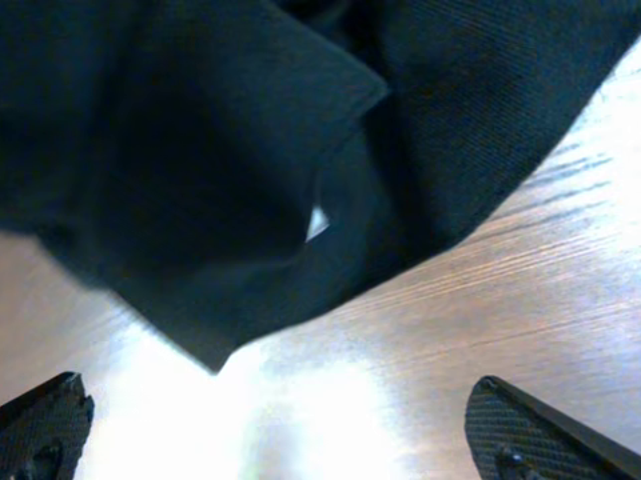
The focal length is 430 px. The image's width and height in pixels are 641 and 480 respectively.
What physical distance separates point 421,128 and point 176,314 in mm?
150

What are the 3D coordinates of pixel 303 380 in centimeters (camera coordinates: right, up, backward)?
(-1.1, -8.6, -26.5)

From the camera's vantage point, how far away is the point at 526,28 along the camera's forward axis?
138 millimetres

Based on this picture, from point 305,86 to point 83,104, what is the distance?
8.7cm

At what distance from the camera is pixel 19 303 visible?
0.770 feet

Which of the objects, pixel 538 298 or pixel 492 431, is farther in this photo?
pixel 538 298

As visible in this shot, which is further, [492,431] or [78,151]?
[78,151]

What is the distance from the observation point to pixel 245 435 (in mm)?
314

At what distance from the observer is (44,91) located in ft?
0.506

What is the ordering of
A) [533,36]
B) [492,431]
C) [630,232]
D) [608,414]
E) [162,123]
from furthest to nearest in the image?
[608,414] > [630,232] > [162,123] > [533,36] > [492,431]

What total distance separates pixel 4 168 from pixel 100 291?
8.0 cm

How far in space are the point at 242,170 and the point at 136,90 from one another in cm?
4.9

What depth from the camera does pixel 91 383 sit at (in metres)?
0.282

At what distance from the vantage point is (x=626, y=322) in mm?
219

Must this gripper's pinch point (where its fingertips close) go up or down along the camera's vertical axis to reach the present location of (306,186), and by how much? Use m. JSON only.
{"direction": "up", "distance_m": 0.056}

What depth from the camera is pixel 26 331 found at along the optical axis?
0.823 ft

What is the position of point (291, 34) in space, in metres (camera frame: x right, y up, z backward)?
(-0.010, 0.067, -0.140)

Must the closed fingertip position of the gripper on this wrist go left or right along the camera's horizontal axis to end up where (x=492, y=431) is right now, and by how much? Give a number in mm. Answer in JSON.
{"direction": "right", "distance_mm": 43}

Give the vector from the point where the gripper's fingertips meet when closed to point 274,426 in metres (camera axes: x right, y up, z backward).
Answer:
(-0.023, -0.096, -0.208)

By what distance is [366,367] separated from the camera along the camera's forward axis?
253mm

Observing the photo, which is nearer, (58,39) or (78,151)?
(58,39)

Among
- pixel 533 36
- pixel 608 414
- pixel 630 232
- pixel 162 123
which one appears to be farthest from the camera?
pixel 608 414

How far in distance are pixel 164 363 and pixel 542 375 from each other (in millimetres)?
218

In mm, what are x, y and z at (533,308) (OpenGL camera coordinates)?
(100, -33, -216)

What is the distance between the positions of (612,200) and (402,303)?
95 mm

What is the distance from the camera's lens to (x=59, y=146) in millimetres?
169

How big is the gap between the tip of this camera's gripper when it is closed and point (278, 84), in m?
0.103
